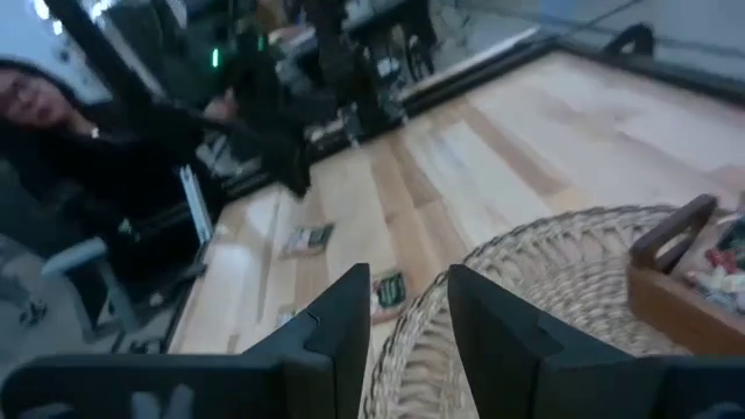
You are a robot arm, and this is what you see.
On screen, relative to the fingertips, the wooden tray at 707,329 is lower.
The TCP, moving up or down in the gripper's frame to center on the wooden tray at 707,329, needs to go 86 millimeters down.
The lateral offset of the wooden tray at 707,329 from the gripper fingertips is 185 millimeters right.
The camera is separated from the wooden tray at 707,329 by 219 millimeters.
